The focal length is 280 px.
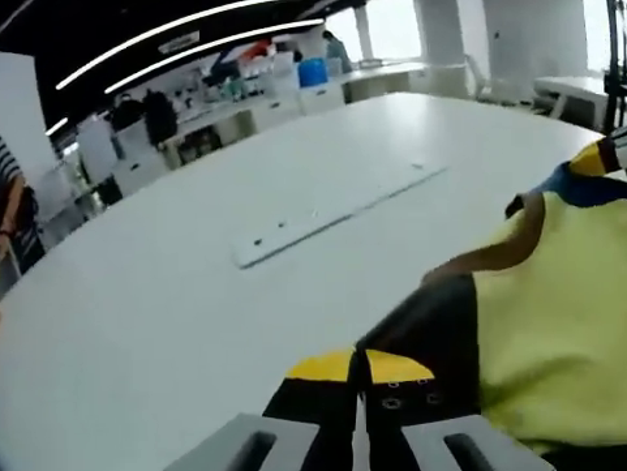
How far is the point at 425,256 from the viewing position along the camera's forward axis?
0.21 metres

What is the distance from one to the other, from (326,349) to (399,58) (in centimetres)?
542.9

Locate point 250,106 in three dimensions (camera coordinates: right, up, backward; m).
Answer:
(-0.521, 1.001, -1.978)

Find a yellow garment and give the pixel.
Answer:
(606, 319)

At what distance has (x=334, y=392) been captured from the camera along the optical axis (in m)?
0.08

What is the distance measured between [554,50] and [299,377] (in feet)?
14.77

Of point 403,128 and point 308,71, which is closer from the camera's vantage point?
point 403,128

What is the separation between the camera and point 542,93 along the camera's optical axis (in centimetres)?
135.8

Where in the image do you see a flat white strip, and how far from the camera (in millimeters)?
[333,202], 323 millimeters

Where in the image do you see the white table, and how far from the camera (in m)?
[151,319], 0.236 m

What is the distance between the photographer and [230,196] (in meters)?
0.43

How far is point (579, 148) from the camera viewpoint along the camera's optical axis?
0.30m

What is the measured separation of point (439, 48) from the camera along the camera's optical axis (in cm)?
300.5

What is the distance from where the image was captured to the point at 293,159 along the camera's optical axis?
0.49 metres

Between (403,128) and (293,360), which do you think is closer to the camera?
(293,360)

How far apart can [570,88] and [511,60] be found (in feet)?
8.44

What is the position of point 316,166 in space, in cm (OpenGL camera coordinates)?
(0.3, 11.1, -43.7)

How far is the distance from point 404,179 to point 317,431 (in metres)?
0.32

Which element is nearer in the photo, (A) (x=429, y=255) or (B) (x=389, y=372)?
(B) (x=389, y=372)

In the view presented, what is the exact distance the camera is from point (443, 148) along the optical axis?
1.281ft
